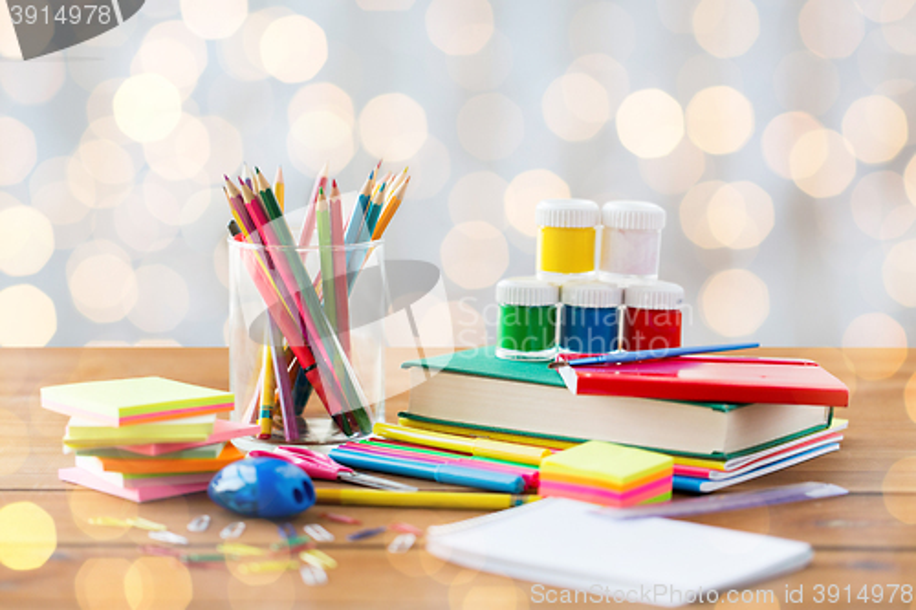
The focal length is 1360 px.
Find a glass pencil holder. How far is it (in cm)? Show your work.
Position in the image: (306, 341)
Edge pixels: (306, 444), (310, 246)
Span in pixels = √((310 - 306)² + (444 - 246)²) = 198 px
True span ≈ 10.5 cm
Distance from the camera = focal length · true span / span in pixels = 1360 · 10.5 / 198 = 72.1 cm
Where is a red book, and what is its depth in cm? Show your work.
Position in the image: (711, 381)
Edge pixels: (561, 374), (847, 389)
Span in pixels = √((847 - 561)² + (389 - 374)²) = 286 px
True span ≈ 14.3 cm
Distance from the camera = focal length · true span / span in pixels = 1360 · 14.3 / 286 = 68.0 cm
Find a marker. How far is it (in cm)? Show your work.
Position in the image: (424, 499)
Edge pixels: (316, 495), (539, 499)
Span in pixels = √((539 - 316)² + (499 - 495)²) = 223 px
True span ≈ 10.3 cm
Distance from the camera = focal length · true span / span in pixels = 1360 · 10.3 / 223 = 62.8 cm
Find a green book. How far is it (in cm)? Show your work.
Position in the image: (592, 416)
Edge pixels: (413, 387), (823, 427)
Span in pixels = √((823 - 413)² + (427 - 387)²) = 412 px
True span ≈ 21.5 cm
Distance from the camera = focal length · true span / span in pixels = 1360 · 21.5 / 412 = 71.0 cm
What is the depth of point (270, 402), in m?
0.725
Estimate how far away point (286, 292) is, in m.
0.712
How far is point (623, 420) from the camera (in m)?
0.688
